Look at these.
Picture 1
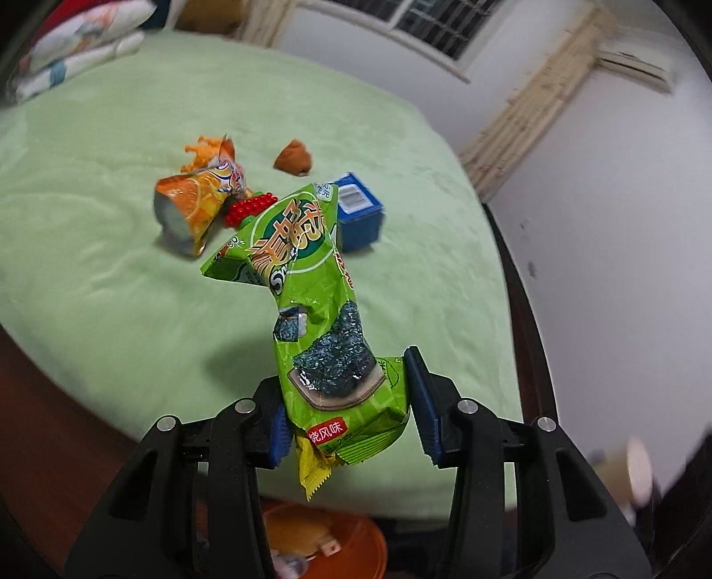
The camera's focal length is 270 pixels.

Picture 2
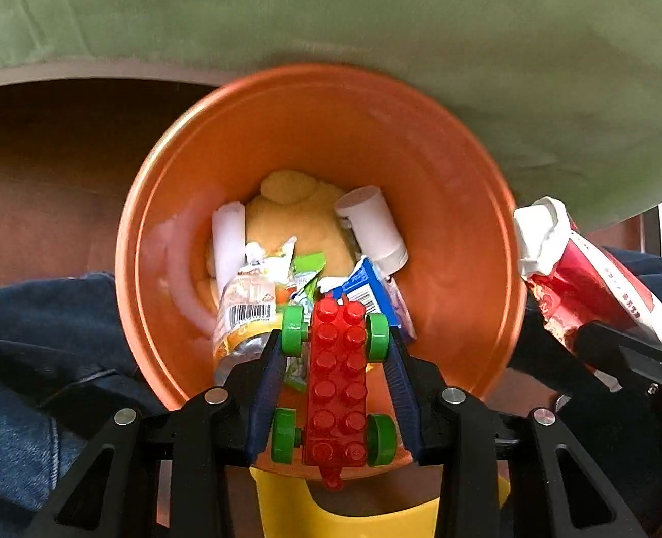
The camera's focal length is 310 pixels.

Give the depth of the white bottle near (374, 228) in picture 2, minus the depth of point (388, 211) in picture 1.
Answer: -13.6 cm
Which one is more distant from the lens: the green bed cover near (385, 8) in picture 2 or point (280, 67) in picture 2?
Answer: Point (280, 67) in picture 2
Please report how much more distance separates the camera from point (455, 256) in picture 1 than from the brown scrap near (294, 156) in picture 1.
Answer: Approx. 6.9 cm
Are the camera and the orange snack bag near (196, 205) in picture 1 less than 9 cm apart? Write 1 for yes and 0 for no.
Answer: 0
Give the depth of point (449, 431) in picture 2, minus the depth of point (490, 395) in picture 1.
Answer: -22.5 cm
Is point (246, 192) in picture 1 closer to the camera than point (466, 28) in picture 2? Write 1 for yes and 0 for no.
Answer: 0
